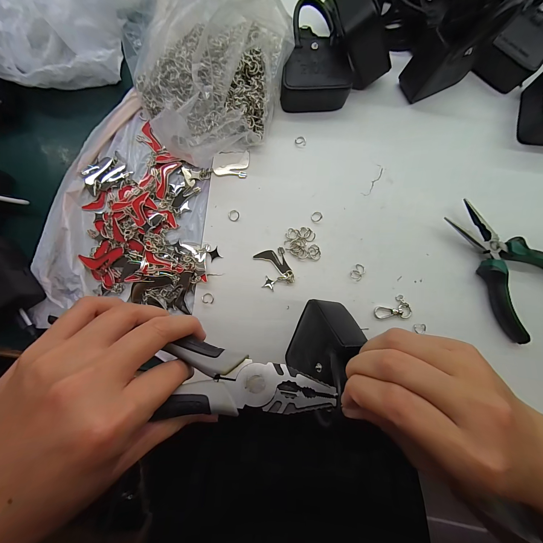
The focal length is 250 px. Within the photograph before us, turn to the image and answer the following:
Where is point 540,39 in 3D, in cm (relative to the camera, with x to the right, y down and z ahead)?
(29.8, -25.7, 27.3)

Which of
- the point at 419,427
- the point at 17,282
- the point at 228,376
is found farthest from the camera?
the point at 17,282

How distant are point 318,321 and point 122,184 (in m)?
0.260

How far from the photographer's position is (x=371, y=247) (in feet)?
0.912

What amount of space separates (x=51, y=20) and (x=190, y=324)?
341 mm

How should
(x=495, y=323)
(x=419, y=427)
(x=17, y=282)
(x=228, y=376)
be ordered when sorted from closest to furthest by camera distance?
1. (x=419, y=427)
2. (x=228, y=376)
3. (x=17, y=282)
4. (x=495, y=323)

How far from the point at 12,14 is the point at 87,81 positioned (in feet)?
0.230

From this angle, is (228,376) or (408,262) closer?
(228,376)

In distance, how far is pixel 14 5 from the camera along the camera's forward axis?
248 millimetres

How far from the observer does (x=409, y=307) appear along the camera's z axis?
268 mm

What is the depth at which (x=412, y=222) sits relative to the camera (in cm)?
28.1

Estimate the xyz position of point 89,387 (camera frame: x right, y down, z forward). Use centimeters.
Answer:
(-8.4, 5.4, 11.4)

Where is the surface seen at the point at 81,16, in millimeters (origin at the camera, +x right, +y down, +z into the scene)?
(-198, -265, 255)

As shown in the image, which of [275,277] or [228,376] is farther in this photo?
[275,277]

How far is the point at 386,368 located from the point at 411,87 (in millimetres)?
322

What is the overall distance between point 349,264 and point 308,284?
0.050 metres

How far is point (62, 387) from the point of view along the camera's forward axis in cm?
11.0

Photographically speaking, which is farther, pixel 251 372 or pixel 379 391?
pixel 251 372

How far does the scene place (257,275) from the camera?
0.270m

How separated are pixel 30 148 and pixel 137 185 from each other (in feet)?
0.425

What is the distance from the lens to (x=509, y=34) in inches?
10.49

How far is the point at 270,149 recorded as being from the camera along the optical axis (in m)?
0.287

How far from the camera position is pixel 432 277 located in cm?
27.4
